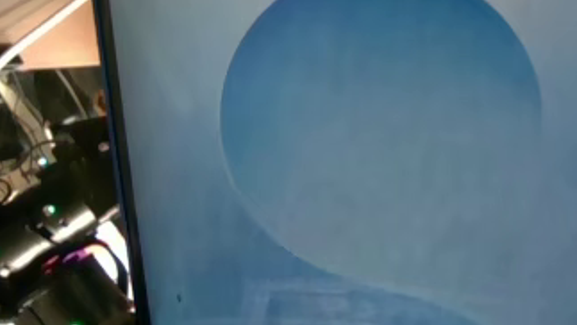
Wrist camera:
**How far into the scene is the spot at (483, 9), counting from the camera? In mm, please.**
The spot at (483, 9) sits about 74 mm away.

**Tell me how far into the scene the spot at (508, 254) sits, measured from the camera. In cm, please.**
Close to 8.4 cm.

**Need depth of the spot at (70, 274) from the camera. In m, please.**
The spot at (70, 274) sits about 0.465 m away.

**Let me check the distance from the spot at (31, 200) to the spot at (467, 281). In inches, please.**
They're about 17.0 in apart.

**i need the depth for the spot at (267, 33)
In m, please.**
About 0.081 m from the camera.

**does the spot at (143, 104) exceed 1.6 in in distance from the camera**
yes

